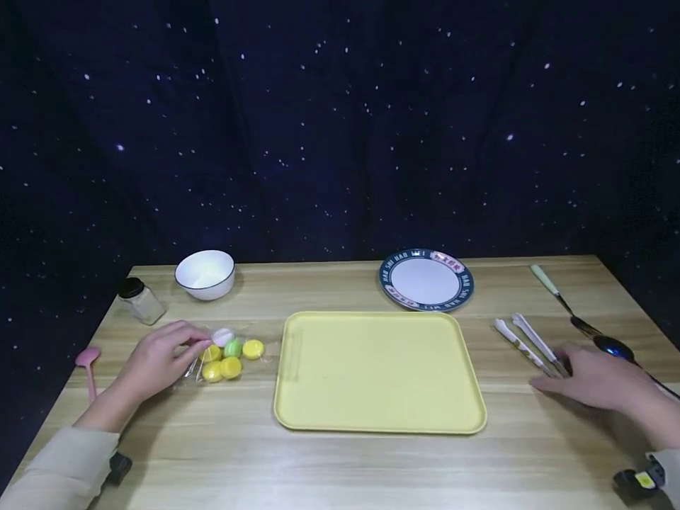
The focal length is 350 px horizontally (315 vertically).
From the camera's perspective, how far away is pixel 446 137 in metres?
0.557

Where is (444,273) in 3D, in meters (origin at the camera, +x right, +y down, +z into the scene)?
(0.210, 0.043, 0.720)

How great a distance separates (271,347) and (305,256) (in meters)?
0.236

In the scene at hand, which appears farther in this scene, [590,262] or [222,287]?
[590,262]

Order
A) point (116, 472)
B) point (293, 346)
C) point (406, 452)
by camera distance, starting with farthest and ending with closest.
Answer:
point (293, 346)
point (406, 452)
point (116, 472)

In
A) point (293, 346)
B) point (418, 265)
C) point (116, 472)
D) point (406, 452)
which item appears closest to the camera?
point (116, 472)

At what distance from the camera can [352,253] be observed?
74.8 cm

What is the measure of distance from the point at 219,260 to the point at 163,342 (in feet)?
0.739

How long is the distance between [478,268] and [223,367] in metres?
0.540

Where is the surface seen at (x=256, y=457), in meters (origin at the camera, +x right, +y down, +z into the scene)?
(-0.115, 0.310, 0.471)

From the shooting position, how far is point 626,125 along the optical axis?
507mm

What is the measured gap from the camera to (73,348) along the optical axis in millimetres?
566

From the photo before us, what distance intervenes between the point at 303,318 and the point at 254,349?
10.4 cm

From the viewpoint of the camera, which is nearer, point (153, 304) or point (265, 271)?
point (153, 304)

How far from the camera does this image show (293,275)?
73.3cm

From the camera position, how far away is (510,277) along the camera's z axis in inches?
28.30

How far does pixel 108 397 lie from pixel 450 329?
519 millimetres

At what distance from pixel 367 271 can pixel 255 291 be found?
23.3 cm

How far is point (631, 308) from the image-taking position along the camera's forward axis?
652 millimetres

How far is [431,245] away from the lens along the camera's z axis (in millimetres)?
739

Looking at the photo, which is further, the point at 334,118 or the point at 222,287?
the point at 222,287

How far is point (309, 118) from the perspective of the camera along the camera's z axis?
514 mm

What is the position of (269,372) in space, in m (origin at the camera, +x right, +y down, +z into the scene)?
(-0.116, 0.214, 0.563)
